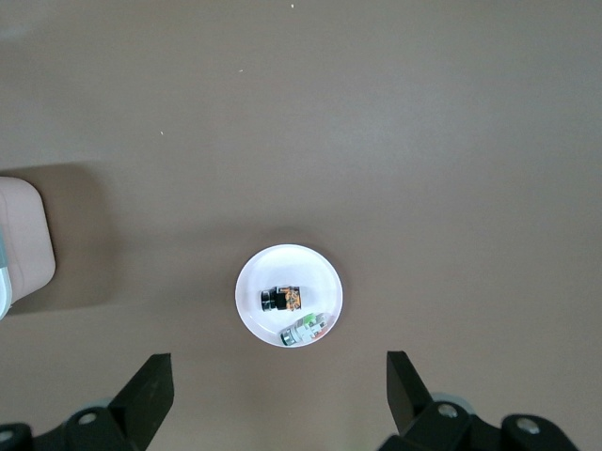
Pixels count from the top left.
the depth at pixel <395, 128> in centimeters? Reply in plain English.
Depth: 59.5 cm.
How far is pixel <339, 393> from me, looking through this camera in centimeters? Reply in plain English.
It's roughly 66.6 cm from the lens.
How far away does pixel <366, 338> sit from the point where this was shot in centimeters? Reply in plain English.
It's about 64.9 cm away.
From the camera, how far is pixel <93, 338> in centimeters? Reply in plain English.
Close to 66.7 cm.
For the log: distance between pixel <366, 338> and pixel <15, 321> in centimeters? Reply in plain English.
Looks like 64.6 cm.
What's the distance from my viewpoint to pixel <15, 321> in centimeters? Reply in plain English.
Depth: 66.7 cm.
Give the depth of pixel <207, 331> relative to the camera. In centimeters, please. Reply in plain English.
65.7 cm, roughly.
